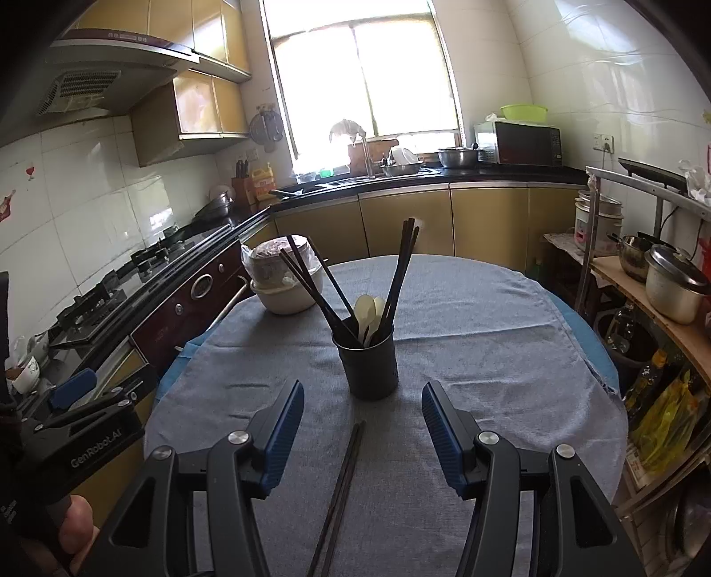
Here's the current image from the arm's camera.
[request] Am I right that pixel (289,189) is closer to the camera than pixel (348,468), or not? (yes/no)
[reply] no
[request] In this picture, how far from the camera is pixel (312,183) (metres)?
[reply] The camera is 1.62 metres from pixel (312,183).
[request] Tell me which of pixel (511,463) and pixel (376,141) is more distant from the lens.
[reply] Farther: pixel (376,141)
[request] I want to know how far pixel (399,163) is from the camera. Measure in metres.
[reply] It's roughly 1.27 metres from the lens.
